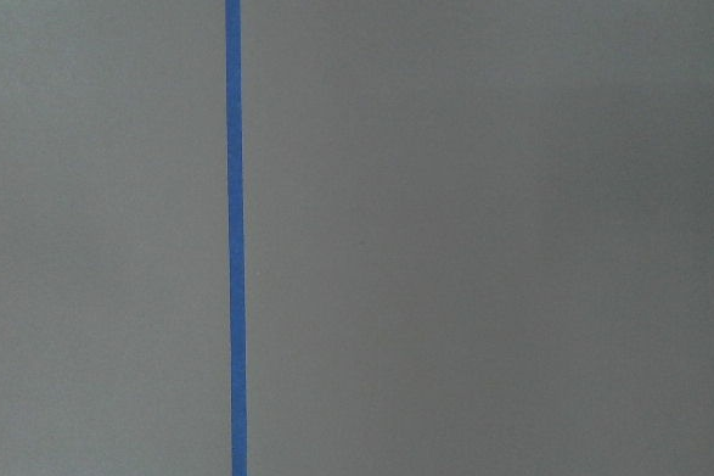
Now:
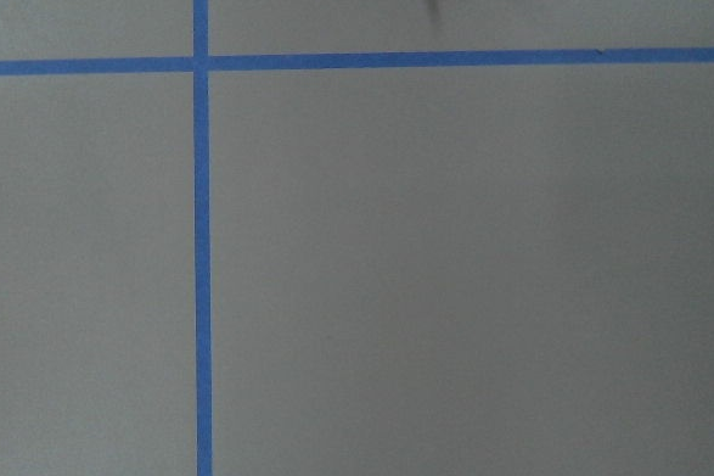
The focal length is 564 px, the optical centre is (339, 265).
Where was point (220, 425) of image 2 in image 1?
[252, 333]
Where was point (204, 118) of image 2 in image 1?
[236, 28]
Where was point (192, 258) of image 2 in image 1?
[224, 167]
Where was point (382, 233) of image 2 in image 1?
[413, 141]
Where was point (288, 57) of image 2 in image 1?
out of view
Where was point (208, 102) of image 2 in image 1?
[240, 12]
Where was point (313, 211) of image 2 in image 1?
[344, 119]
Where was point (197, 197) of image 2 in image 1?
[229, 106]
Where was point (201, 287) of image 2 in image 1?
[233, 196]
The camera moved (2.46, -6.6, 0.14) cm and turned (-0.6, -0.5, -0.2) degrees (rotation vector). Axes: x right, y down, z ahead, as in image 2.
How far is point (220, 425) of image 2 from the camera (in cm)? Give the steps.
Match in image 1: (252, 333)
Lens distortion: small
Corrected for the turn = (252, 333) rotated by (0.6, 0.5, 0.2) degrees = (257, 327)
Disparity in y = 327 - 425 = -98 px
Pixels from centre = 327 - 265 = 62 px
Depth = (focal length × move down - pixels from centre × move ahead) / disparity = (564 × (-6.6) - 62 × 0.14) / (-98) = (-3722.4 - 8.68) / (-98) = -3731.08 / (-98) = 38.1 cm
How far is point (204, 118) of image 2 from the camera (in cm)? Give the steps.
Match in image 1: (236, 28)
Lens distortion: small
Corrected for the turn = (236, 28) rotated by (0.6, 0.5, 0.2) degrees = (241, 21)
Disparity in y = 21 - 118 = -97 px
Pixels from centre = 21 - 265 = -244 px
Depth = (focal length × move down - pixels from centre × move ahead) / disparity = (564 × (-6.6) - (-244) × 0.14) / (-97) = (-3722.4 - (-34.16)) / (-97) = -3688.24 / (-97) = 38.0 cm
